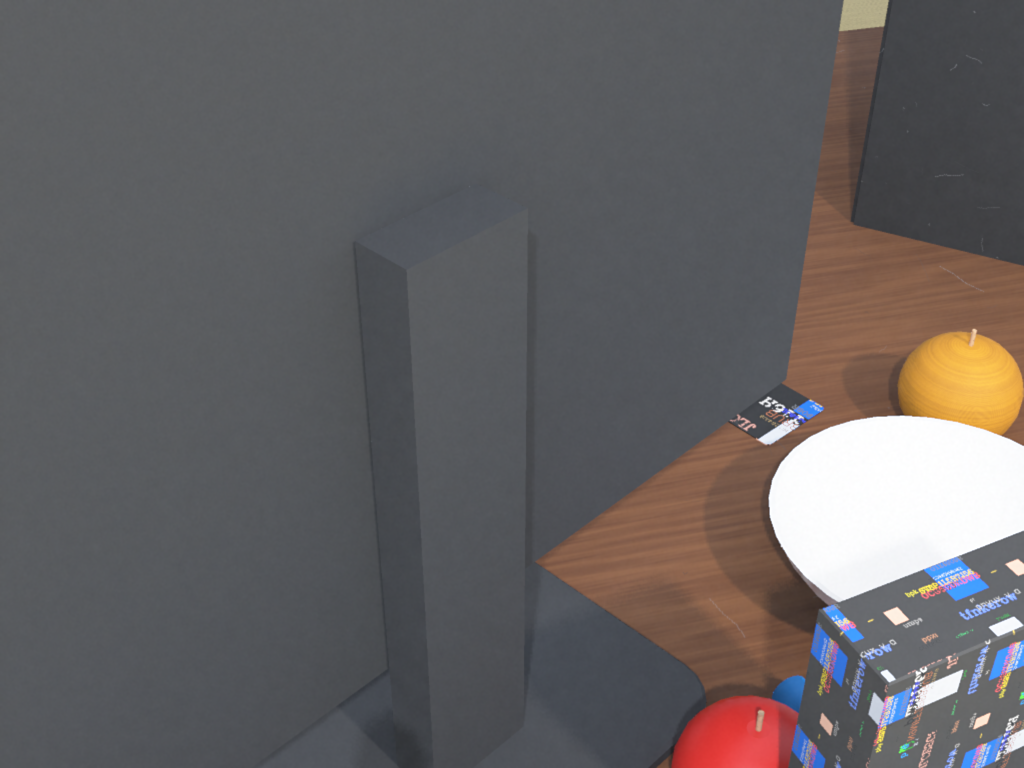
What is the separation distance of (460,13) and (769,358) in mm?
326

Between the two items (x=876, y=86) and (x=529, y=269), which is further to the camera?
(x=876, y=86)

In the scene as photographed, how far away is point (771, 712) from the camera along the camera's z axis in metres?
0.561

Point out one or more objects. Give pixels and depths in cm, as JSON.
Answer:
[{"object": "bowl", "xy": [893, 500], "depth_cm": 74.2}]

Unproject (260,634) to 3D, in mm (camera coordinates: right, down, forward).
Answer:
(-92, 91, 493)

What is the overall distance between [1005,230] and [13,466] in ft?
2.494

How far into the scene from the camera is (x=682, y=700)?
630 millimetres

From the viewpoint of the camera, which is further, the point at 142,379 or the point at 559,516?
the point at 559,516

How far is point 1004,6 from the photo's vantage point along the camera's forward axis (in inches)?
34.17

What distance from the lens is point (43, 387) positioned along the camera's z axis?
37.6 centimetres

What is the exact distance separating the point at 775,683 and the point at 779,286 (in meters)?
0.195

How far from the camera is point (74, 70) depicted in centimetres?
34.1

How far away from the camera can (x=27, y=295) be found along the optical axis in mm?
359

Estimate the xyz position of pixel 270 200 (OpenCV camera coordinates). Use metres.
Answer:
(-0.073, -0.055, 0.407)

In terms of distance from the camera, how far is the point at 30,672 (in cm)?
41.8

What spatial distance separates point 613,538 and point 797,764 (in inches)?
9.88

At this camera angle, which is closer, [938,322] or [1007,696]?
[1007,696]

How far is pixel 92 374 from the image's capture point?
386 millimetres
